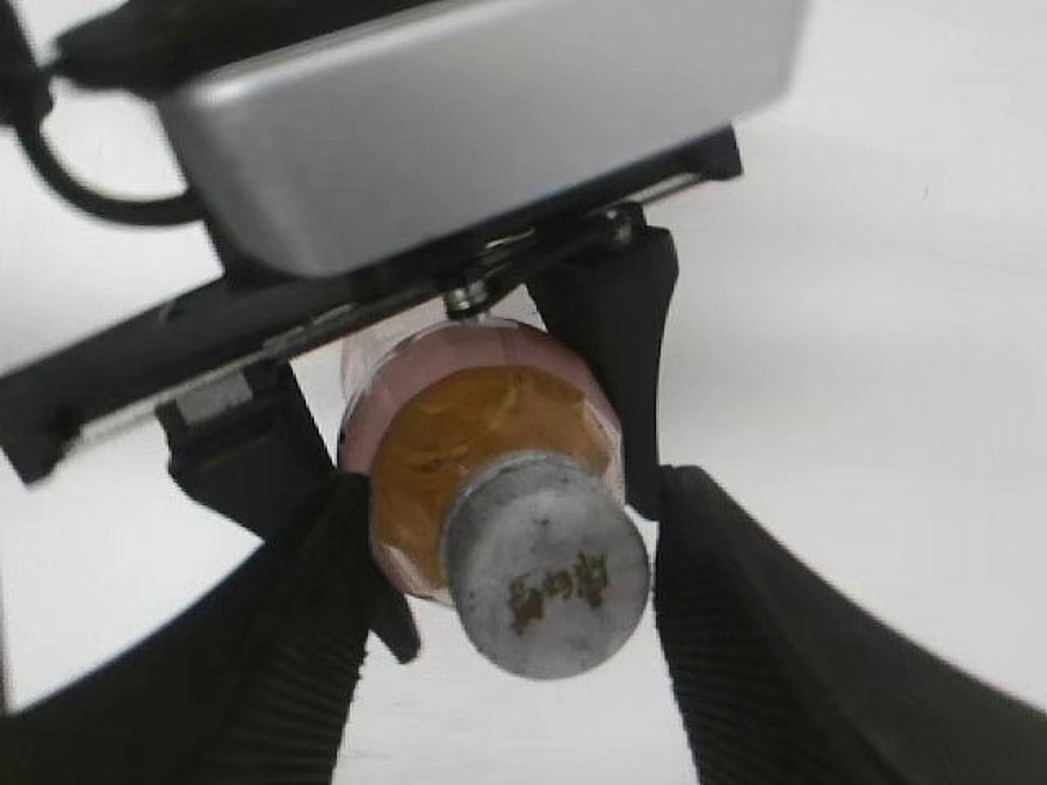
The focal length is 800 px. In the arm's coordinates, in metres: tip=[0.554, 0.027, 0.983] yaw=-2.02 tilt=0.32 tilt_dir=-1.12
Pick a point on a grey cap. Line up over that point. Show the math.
Grey cap: at (547, 569)
Where the gripper would land: (519, 531)
Error right in the image ≈ 0.002 m
Error up in the image ≈ -0.002 m
Image right, in the arm's axes = (cos(yaw), sin(yaw)) = (cos(-2.02), sin(-2.02)) = (-0.434, -0.901)
Image up, in the arm's axes = (-sin(yaw), cos(yaw)) = (0.901, -0.434)
Move = error right * image right + error up * image up = 0.002 * (-0.434, -0.901) + (-0.002) * (0.901, -0.434) = (-0.003, -0.001) m
Target = tip + move = (0.554, 0.027) + (-0.003, -0.001) = (0.551, 0.026) m
Length of the move = sqrt((-0.003)^2 + (-0.001)^2) = 0.003 m
Already lined up (within 0.02 m)? 0.003 < 0.02, so yes
